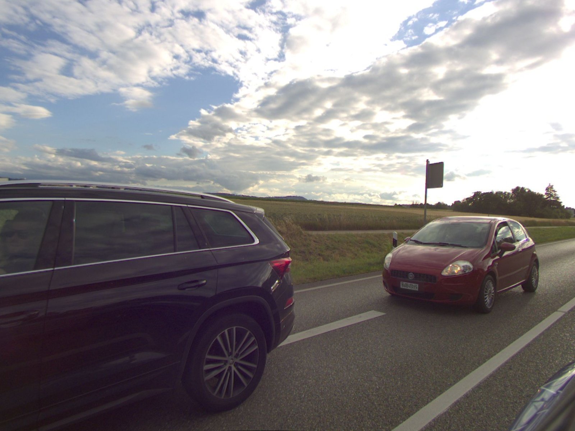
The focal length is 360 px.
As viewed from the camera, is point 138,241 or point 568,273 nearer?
point 138,241

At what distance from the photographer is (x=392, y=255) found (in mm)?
6340

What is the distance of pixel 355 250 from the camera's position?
14.8m

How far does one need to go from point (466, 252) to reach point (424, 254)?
0.60 metres

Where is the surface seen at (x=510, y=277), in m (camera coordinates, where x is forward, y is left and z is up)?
(6.33, -3.77, -1.02)

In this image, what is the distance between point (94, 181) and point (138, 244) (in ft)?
1.75

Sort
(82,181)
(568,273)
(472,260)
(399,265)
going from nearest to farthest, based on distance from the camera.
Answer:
(82,181) < (472,260) < (399,265) < (568,273)

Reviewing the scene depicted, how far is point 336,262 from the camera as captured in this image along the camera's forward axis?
450 inches

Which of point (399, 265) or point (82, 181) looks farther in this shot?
point (399, 265)

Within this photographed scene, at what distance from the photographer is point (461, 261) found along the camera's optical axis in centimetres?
563

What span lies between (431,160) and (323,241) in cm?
566

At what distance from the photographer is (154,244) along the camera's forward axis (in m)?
2.48

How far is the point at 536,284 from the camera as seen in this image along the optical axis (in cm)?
725

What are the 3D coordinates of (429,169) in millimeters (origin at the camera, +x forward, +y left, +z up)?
(15263, -5874, 1838)

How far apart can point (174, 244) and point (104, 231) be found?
487mm

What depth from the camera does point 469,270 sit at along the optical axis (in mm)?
5649

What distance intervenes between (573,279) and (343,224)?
549 inches

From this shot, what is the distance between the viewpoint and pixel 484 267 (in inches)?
220

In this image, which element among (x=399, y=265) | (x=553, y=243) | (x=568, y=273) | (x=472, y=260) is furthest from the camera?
(x=553, y=243)

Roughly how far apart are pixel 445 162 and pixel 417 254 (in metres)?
9.93

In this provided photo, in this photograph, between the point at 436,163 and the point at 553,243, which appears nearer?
the point at 436,163

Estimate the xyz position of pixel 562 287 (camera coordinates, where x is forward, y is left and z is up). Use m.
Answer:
(7.71, -5.63, -1.43)

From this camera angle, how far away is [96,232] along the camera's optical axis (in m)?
2.25
